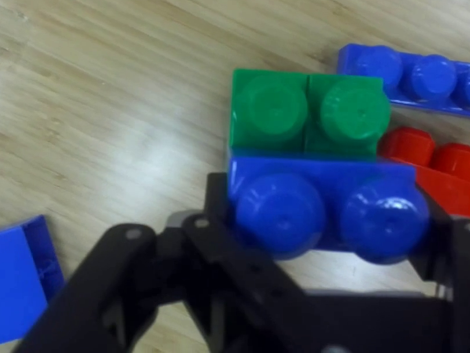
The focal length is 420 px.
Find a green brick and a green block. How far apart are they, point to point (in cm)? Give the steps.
Green brick: pixel (268, 93), depth ≈ 16.3 cm
Green block: pixel (348, 101), depth ≈ 16.2 cm
Gap in the image plane ≈ 3.1 cm
Depth gap = 16.3 − 16.2 = 0.1 cm
Distance = √(gap in the image plane² + depth gap²) = √(3.1² + 0.1²) = 3.1 cm
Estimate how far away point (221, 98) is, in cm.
27.4
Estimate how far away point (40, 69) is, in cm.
26.8
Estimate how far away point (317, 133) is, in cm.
17.3
